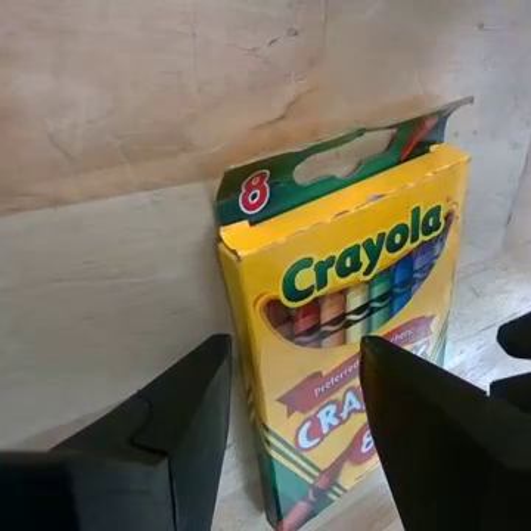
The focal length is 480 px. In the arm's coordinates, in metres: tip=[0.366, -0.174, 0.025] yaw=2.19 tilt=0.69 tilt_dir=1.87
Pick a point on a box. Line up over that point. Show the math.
Box: at (350, 295)
Going straight down, the gripper lands at: (293, 350)
Gap right in the picture ≈ 0.016 m
Gap up in the picture ≈ 0.009 m
Picture right, in the arm's axes = (cos(yaw), sin(yaw)) = (cos(2.19), sin(2.19)) = (-0.580, 0.814)
Picture up, in the arm's axes = (-sin(yaw), cos(yaw)) = (-0.814, -0.580)
Move = gap right × picture right + gap up × picture up = 0.016 × (-0.580, 0.814) + 0.009 × (-0.814, -0.580) = (-0.017, 0.008) m
New position = tip + move = (0.366, -0.174) + (-0.017, 0.008) = (0.349, -0.166) m
Distance to move = √((-0.017)² + 0.008²) = 0.019 m
Lined up before moving (within 0.02 m)? 0.019 < 0.02, so yes
